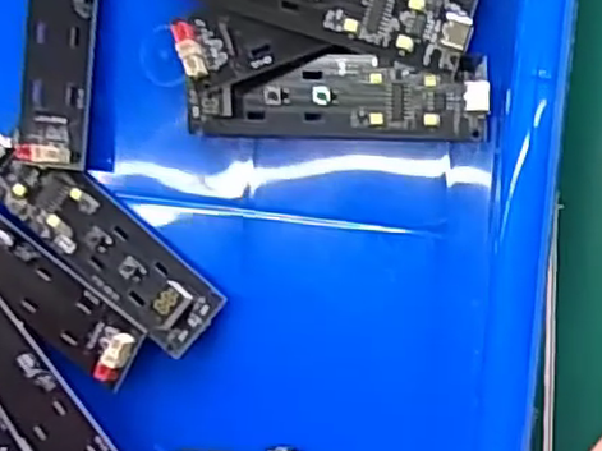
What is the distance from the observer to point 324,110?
255 millimetres

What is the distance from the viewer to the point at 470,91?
0.769 ft

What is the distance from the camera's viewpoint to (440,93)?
0.784 feet

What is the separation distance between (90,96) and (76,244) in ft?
0.152

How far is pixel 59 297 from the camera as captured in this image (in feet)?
0.956

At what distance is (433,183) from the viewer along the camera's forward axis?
245 millimetres

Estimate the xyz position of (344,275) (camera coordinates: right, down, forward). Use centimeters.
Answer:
(1.4, 1.5, 25.9)

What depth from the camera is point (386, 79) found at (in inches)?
9.65

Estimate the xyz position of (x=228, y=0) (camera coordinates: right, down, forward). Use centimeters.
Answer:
(-1.8, -6.3, 25.8)

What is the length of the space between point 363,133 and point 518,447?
101mm

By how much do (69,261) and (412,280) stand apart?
108 millimetres

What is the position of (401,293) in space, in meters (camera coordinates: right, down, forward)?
(0.030, 0.020, 0.251)

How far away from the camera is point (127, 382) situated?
283 millimetres

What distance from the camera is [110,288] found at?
0.283 meters

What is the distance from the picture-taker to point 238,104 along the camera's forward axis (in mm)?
266

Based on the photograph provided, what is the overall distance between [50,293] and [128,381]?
0.037 meters

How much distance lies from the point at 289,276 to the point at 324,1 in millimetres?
80
